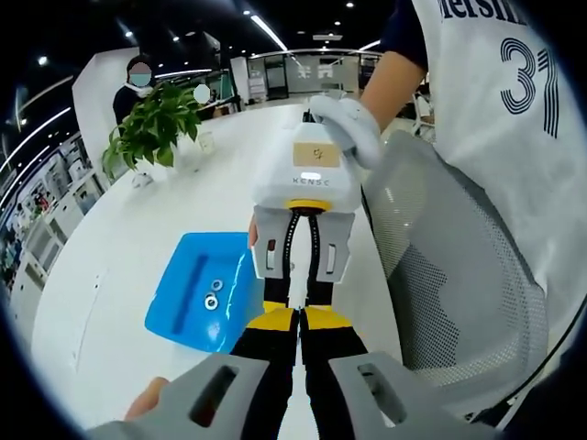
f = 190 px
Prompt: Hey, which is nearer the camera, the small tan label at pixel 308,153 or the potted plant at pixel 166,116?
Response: the small tan label

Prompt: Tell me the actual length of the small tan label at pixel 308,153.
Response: 26 mm

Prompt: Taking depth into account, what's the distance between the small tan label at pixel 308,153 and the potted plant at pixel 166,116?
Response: 565 mm

